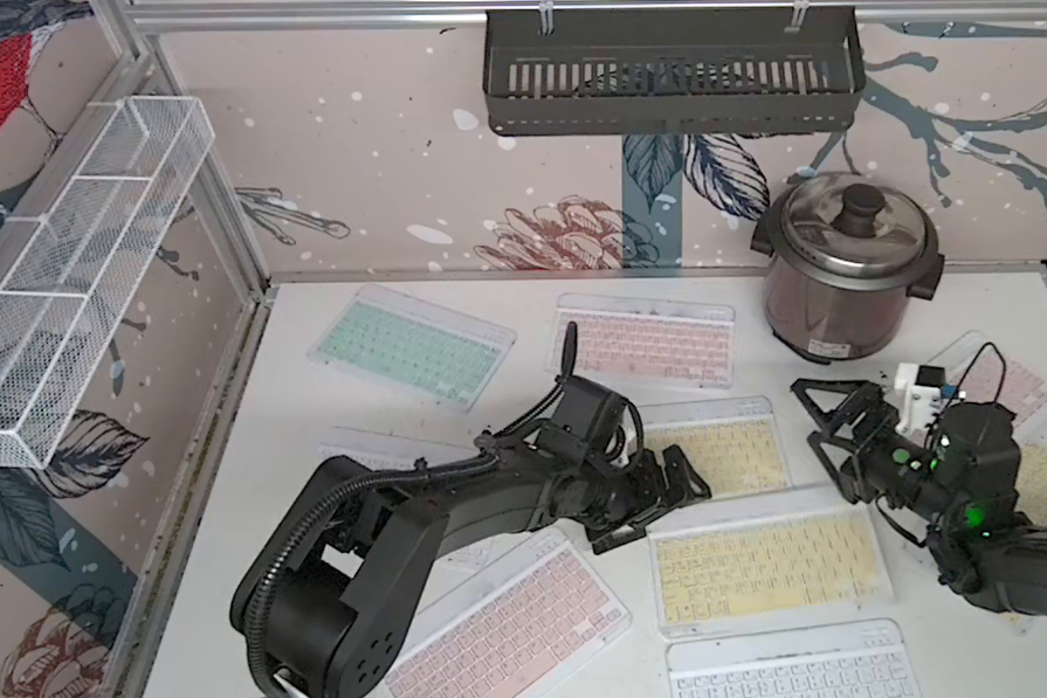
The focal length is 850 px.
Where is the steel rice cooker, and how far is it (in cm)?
(852, 255), 99.9 cm
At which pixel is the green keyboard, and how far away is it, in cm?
(449, 357), 113.7 cm
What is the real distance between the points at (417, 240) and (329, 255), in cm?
13.6
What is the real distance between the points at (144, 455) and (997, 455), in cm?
92.3
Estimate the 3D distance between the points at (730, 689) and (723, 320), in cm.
49.9
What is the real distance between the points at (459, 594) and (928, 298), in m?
0.648
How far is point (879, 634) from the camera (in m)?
0.887
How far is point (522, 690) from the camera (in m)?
0.859
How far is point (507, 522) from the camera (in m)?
0.677
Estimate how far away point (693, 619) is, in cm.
89.7
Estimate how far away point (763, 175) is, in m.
1.171
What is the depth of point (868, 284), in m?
1.014
